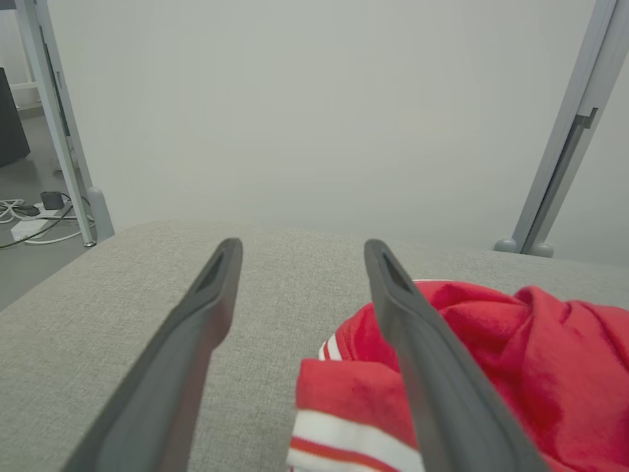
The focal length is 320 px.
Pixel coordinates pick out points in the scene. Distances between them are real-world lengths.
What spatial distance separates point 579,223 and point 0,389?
84.1cm

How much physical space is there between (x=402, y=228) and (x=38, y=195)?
1486mm

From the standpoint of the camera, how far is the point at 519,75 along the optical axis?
0.516m

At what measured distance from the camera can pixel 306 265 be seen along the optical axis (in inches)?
13.35

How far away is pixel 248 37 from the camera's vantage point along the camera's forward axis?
0.572m

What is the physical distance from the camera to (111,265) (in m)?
0.339

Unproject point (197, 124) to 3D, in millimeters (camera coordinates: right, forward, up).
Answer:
(-248, 677, 238)

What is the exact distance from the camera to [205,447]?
176 mm

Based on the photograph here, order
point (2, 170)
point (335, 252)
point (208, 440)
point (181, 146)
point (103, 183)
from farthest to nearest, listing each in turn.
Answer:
1. point (2, 170)
2. point (103, 183)
3. point (181, 146)
4. point (335, 252)
5. point (208, 440)

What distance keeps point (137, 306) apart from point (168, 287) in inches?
1.24

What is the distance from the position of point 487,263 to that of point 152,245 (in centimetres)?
38.0

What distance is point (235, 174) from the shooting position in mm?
717

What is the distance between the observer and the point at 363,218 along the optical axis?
0.705 meters

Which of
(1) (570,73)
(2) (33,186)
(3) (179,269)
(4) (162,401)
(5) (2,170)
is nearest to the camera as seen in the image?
(4) (162,401)

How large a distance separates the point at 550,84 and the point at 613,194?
0.802ft

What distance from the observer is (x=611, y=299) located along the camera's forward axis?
11.52 inches

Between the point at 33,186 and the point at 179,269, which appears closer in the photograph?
the point at 179,269

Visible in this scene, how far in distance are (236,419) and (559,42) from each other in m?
0.661

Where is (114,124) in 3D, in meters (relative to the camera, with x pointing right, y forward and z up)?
(-0.457, 0.720, 0.254)

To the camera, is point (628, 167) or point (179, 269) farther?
point (628, 167)

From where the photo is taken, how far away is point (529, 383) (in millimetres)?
155

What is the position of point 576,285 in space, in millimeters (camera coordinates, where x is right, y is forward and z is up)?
(257, 313, -49)

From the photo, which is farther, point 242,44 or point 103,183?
point 103,183
